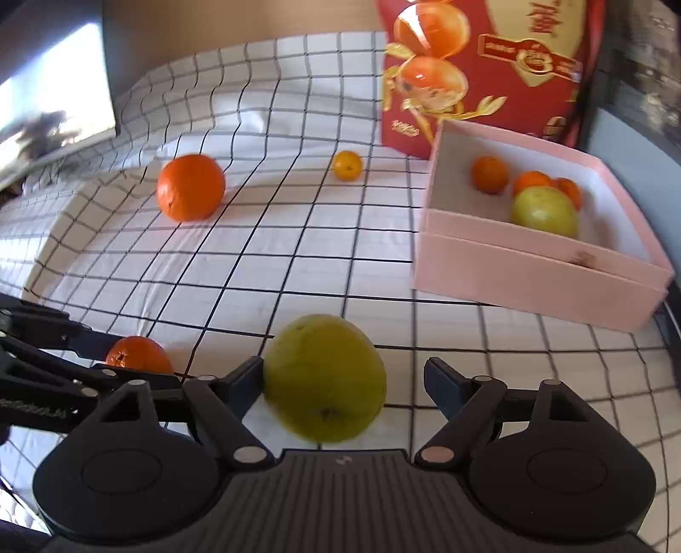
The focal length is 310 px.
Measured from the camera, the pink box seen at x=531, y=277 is 181mm away.
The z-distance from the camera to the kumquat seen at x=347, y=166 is 322mm.
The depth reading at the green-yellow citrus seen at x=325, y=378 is 98mm.
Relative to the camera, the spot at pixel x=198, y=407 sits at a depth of 69mm.
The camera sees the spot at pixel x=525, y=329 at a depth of 194mm.
